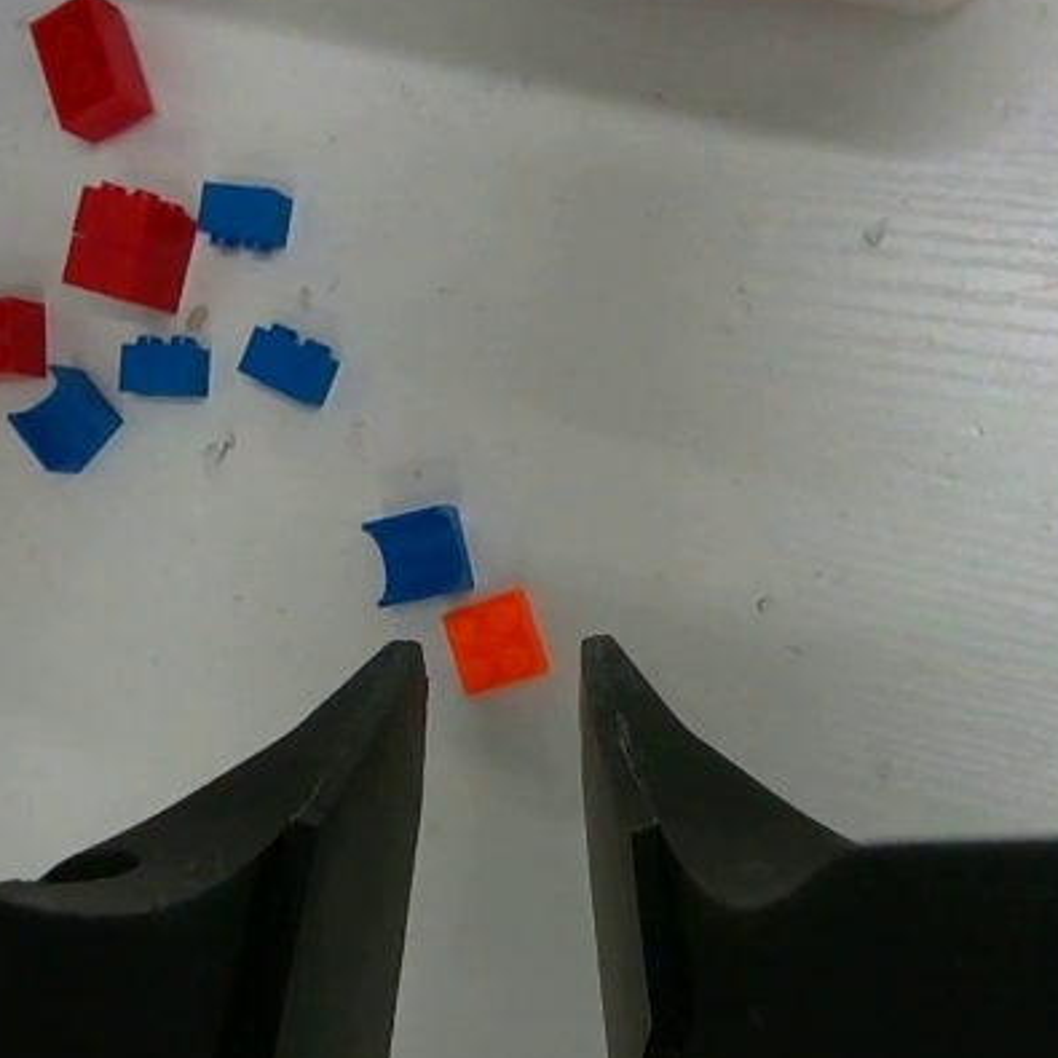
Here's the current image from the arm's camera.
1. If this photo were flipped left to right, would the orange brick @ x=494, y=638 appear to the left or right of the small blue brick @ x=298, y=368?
Left
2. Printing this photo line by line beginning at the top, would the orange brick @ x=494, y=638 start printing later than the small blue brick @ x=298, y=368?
Yes
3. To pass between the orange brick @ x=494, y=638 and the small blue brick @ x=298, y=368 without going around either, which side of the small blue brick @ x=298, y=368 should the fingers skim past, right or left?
Right
